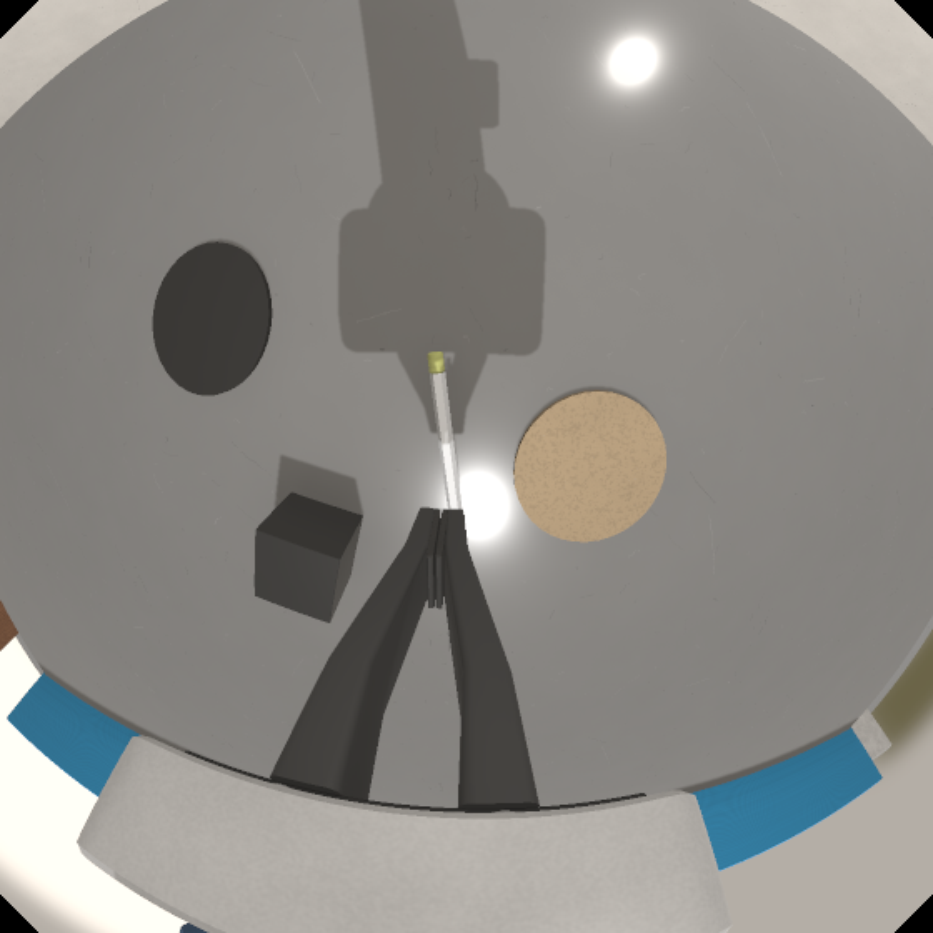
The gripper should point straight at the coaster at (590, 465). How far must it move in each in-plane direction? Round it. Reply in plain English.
Just 8 cm to the right and 0 cm up.

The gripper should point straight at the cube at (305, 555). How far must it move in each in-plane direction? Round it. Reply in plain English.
Just 7 cm to the left and 3 cm down.

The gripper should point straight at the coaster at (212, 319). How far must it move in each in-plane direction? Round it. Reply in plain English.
Just 14 cm to the left and 9 cm up.

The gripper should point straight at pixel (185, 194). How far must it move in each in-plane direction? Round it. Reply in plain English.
Just 17 cm to the left and 18 cm up.

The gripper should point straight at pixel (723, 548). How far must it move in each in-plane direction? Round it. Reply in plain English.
Just 20 cm to the right and 6 cm down.

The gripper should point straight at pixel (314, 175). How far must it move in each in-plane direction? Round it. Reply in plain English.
Just 7 cm to the left and 17 cm up.

